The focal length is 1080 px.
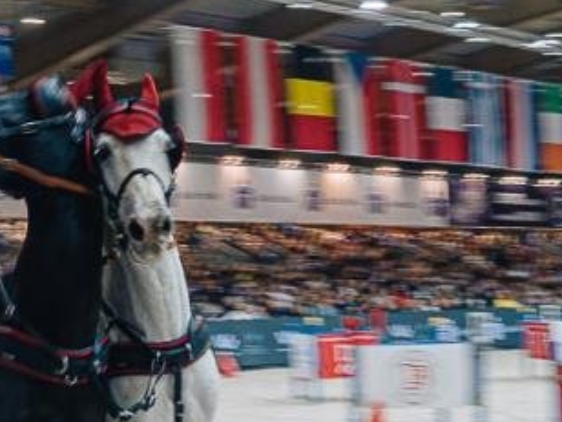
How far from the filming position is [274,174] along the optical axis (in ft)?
90.3

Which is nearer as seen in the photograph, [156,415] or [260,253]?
[156,415]

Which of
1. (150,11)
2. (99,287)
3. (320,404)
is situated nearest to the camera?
(99,287)

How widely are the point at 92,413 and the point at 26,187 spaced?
31.4 inches

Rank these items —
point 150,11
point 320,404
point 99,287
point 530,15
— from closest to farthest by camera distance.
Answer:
1. point 99,287
2. point 320,404
3. point 150,11
4. point 530,15

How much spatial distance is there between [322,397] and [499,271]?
20546mm

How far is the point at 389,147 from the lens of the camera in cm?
2688

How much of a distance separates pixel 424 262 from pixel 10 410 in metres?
30.6

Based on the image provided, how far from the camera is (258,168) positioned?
27153 mm

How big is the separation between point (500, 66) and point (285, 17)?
31.1 feet

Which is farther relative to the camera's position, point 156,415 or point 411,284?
point 411,284

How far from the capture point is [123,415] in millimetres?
3834

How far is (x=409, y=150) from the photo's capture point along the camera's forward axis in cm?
2728

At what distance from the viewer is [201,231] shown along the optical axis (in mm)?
27497

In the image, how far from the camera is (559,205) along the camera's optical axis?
118 feet

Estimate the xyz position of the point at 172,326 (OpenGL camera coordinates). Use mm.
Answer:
(-388, -412, -3863)

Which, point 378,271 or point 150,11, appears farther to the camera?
point 378,271

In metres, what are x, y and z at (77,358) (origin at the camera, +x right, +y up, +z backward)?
(-0.66, -0.48, -3.45)

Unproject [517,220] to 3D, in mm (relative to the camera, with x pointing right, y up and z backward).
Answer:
(7006, -353, -34408)

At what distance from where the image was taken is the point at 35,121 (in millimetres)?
3618

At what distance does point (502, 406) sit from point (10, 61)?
10371 mm

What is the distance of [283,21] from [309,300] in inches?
274

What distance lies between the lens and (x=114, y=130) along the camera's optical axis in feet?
11.5
